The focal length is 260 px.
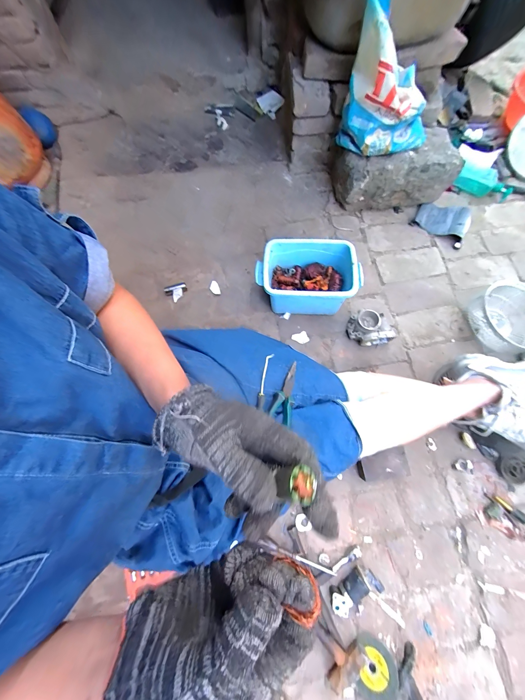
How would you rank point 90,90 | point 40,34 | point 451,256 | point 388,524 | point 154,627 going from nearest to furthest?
point 154,627, point 388,524, point 451,256, point 40,34, point 90,90

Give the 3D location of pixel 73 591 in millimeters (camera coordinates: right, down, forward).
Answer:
(-164, 209, 221)

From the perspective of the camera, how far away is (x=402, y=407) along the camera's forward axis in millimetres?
583

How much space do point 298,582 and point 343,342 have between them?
70.7 cm

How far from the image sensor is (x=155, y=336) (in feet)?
0.99

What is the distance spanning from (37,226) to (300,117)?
3.144ft

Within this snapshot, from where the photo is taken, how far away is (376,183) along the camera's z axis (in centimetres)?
83.6

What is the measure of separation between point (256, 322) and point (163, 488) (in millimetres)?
610

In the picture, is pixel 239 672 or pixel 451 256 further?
pixel 451 256

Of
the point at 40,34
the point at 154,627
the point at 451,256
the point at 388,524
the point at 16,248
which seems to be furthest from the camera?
the point at 40,34

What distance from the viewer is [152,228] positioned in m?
1.02

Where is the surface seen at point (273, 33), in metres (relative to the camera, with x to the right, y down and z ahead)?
(0.043, -1.249, 1.009)

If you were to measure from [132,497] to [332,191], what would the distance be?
114.2 cm

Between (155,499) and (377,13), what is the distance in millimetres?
1166

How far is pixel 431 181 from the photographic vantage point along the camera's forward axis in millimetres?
828

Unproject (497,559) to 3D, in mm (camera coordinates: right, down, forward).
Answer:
(577, 515, 628)

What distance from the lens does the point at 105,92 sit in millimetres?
1162

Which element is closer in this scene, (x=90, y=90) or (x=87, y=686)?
(x=87, y=686)

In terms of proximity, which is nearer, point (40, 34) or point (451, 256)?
point (451, 256)

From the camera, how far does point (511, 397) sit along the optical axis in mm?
559

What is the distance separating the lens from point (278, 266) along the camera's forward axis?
86.3cm

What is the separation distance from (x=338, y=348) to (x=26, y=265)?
0.74 meters

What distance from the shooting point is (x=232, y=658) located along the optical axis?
14.0 centimetres
